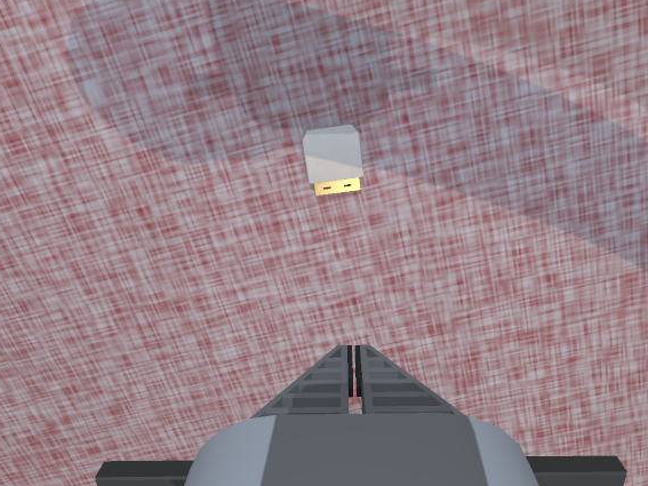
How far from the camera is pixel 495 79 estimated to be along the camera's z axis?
32.8 cm

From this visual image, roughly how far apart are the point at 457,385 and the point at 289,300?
0.162m

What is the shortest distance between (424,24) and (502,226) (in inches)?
6.00

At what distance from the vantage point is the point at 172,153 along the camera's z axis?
351 mm

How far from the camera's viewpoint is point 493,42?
12.60 inches

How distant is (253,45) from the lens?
32.5cm

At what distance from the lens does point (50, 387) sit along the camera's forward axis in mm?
426

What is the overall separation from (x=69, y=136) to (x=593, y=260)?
0.393m

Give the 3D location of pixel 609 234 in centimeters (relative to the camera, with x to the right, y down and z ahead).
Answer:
(21.4, -0.6, 36.5)

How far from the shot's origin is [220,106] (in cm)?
33.9

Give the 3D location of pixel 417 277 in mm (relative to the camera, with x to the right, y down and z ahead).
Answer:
(73, 27, 381)

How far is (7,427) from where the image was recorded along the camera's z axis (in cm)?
44.2

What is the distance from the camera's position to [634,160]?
1.131ft

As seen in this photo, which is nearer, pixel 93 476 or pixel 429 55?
pixel 429 55

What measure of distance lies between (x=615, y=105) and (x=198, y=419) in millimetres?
408
